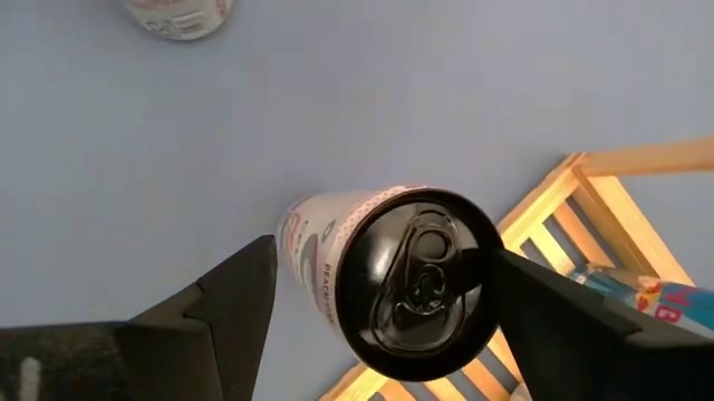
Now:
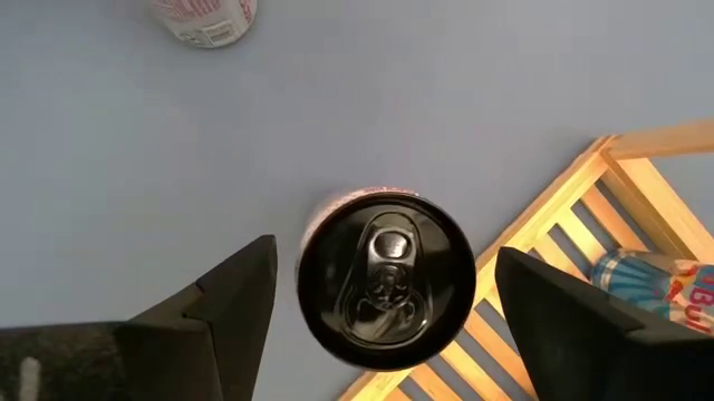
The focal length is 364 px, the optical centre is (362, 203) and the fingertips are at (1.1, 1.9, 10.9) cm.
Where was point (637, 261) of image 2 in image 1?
[604, 276]
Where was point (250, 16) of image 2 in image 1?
[224, 9]
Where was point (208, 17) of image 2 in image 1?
[177, 6]
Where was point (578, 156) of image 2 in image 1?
[551, 171]
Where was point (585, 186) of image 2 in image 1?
[557, 201]
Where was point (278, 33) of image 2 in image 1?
[254, 30]
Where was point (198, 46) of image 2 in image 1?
[167, 37]
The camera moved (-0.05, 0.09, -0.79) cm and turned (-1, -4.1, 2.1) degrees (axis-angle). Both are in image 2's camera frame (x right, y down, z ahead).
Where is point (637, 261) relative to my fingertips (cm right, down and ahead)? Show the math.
Same point in image 1: (604, 276)
Lens distortion: small
Without the rotation = (604, 276) rotated by (1, 4.1, -2.1) degrees = (645, 263)
Parallax in x = 645 - 637 = 8 px, too small to triangulate
Depth ~ 25.9 cm
Right of the camera ~ 19.8 cm
Down from the camera ~ 4.2 cm
Offset = (right, down, depth) - fingertips = (19.8, 4.2, 25.9) - (1.1, 1.9, 10.9) = (18.7, 2.3, 15.0) cm
Would the fingertips close on that exact spot? no
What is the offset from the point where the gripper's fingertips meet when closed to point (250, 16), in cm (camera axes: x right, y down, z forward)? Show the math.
Same point in image 1: (224, 9)
Lens distortion: small
Without the rotation = (224, 9) rotated by (1, 4.1, -2.1) degrees = (245, 10)
Parallax in y = 10 - 16 = -6 px, too small to triangulate
Depth ~ 23.1 cm
Right of the camera ~ -7.2 cm
Down from the camera ~ -12.1 cm
Offset = (right, down, depth) - fingertips = (-7.2, -12.1, 23.1) - (1.1, 1.9, 10.9) = (-8.3, -14.0, 12.2) cm
Would the fingertips close on that exact spot? no
